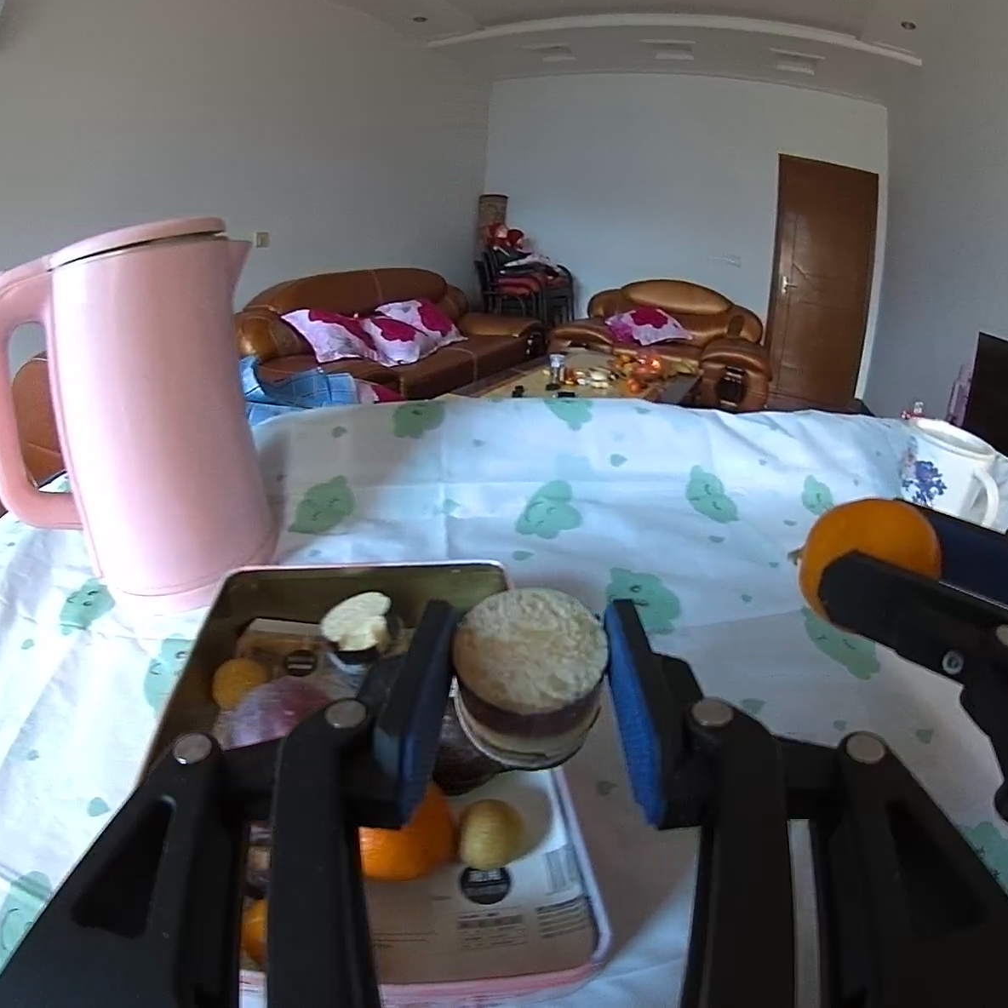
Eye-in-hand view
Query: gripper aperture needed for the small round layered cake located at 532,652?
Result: 3.0 cm.
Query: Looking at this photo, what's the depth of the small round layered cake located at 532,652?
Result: 10.7 cm.
